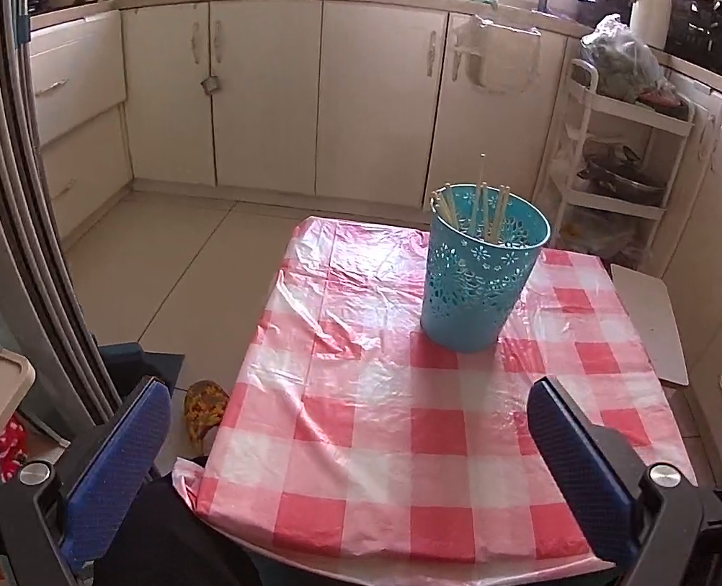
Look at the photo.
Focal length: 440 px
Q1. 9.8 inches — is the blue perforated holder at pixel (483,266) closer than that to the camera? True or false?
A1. false

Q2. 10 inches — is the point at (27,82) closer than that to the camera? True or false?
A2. false

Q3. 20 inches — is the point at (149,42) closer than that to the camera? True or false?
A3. false

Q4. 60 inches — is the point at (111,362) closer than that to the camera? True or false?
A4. true

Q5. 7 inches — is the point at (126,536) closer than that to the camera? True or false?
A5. false

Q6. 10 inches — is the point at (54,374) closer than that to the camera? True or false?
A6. false

